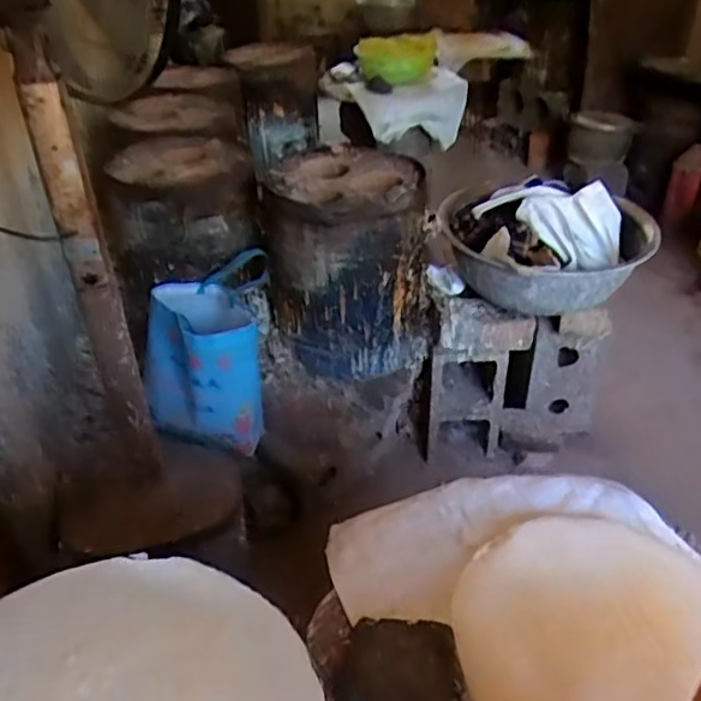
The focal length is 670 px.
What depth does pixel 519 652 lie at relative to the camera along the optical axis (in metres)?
0.782

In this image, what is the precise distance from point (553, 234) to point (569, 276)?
16.5 centimetres

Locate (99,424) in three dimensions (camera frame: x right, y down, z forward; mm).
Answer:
(-630, 185, 1688)

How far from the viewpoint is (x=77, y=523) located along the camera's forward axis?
4.436ft

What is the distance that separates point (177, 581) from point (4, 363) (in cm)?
89.1

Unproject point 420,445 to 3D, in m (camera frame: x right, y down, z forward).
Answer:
(0.207, 0.282, 1.991)

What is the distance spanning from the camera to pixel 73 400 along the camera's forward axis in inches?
64.08

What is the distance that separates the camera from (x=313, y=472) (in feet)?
5.525

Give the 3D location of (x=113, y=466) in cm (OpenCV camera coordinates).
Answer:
(-55.4, 27.1, 157.5)

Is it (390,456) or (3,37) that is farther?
(390,456)

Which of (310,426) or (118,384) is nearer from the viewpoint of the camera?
(118,384)

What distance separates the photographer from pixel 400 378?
5.760ft

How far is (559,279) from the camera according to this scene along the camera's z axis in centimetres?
155.6

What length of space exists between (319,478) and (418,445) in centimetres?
39.7

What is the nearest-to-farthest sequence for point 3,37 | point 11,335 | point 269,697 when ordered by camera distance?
point 269,697, point 3,37, point 11,335

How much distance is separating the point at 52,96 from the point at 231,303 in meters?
0.640

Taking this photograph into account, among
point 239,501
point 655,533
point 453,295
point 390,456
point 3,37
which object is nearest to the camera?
point 655,533

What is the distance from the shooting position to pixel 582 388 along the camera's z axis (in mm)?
1995

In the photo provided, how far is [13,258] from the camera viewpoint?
1373mm

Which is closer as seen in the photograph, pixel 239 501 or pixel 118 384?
pixel 118 384

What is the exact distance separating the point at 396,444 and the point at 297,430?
41.6 centimetres

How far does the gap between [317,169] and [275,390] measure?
0.547 meters

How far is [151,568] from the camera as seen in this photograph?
2.073 ft
